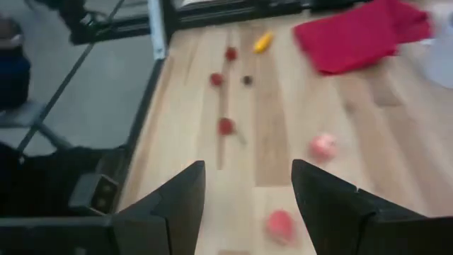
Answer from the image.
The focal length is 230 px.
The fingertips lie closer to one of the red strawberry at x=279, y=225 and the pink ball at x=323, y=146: the red strawberry.
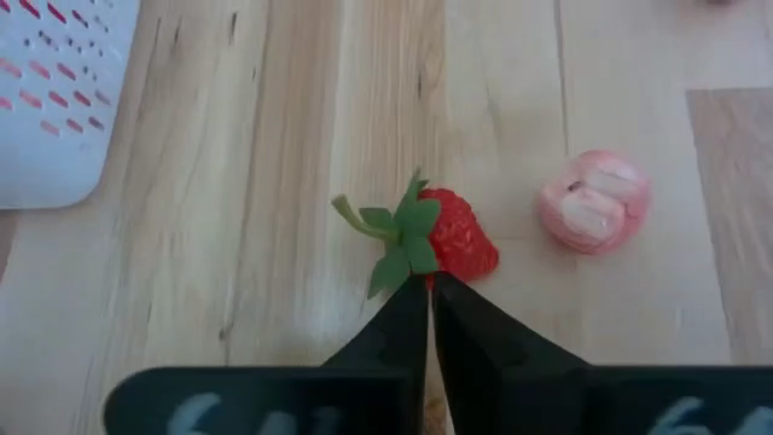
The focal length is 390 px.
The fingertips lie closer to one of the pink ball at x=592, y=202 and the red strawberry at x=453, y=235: the red strawberry.
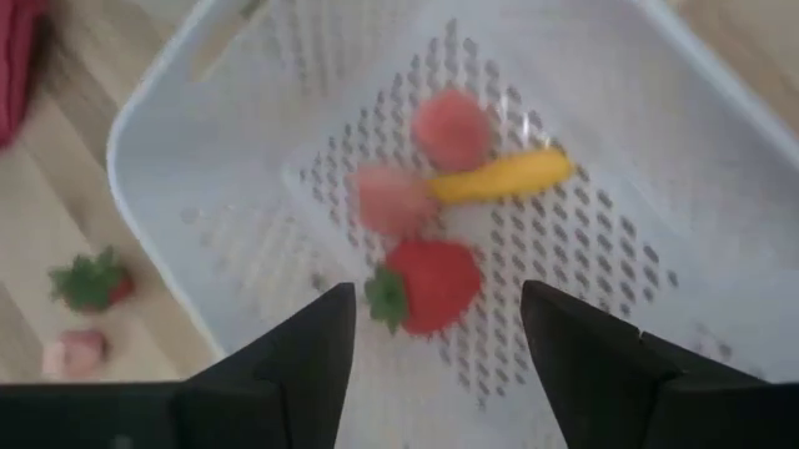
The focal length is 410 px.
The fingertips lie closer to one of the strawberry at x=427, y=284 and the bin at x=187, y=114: the strawberry.
